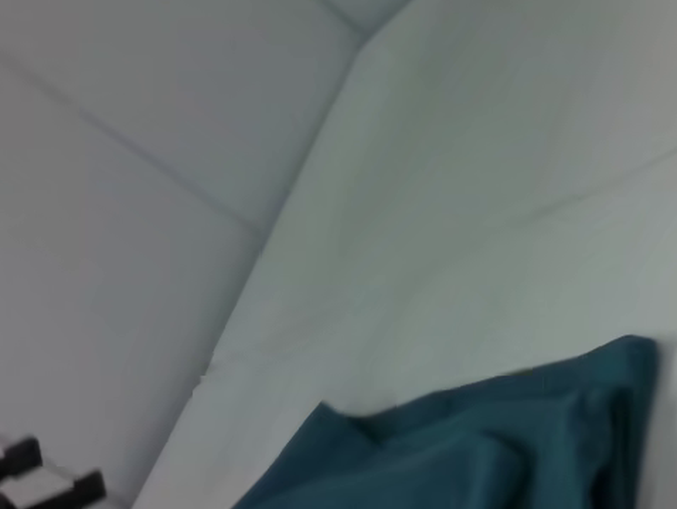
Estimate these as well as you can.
Q: What's the camera's distance to the shirt seen at (465, 502)? [m] Roughly is fine. Number only.
A: 0.39
Q: What's the distance between the shirt seen at (465, 502) and the spot at pixel (387, 145)? [m] Roughly is fine. Number only.
A: 0.59
Q: Quick one: depth of the spot at pixel (305, 343)? [m] Roughly is fine. Number only.
A: 0.79
Q: Distance of the spot at pixel (97, 149) from the lens? [m] Roughly is fine. Number only.
A: 1.05
Q: Tell me: the spot at pixel (412, 254) or the spot at pixel (118, 265), which is nearer the camera?
A: spot at pixel (412, 254)
Q: Please report the distance between the lens and the spot at pixel (387, 145). [m] Roughly is fine. Number only.
A: 0.94
Q: which of the spot at pixel (126, 135) and the spot at pixel (461, 428) does the camera see from farther away
A: spot at pixel (126, 135)
